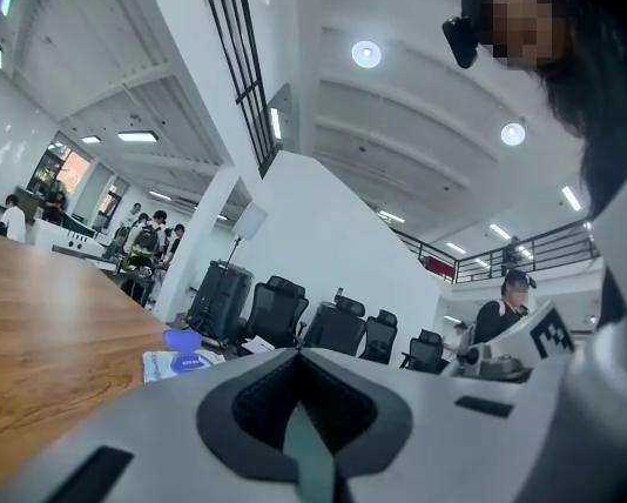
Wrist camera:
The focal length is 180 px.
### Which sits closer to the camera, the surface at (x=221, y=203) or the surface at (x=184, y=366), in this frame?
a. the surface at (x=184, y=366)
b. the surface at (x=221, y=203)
a. the surface at (x=184, y=366)

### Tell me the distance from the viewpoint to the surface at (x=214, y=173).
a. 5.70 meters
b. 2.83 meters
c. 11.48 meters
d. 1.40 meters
b. 2.83 meters

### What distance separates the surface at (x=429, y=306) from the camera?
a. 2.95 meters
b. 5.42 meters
a. 2.95 meters

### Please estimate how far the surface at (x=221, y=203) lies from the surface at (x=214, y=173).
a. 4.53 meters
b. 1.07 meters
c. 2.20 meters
b. 1.07 meters

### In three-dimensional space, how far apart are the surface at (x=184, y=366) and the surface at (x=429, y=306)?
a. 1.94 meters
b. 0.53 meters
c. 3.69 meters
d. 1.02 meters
c. 3.69 meters

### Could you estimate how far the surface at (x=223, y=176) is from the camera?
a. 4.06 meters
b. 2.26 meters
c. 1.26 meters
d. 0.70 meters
b. 2.26 meters

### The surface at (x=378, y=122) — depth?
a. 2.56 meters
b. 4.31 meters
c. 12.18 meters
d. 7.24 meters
b. 4.31 meters

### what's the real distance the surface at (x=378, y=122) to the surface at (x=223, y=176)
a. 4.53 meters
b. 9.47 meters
a. 4.53 meters

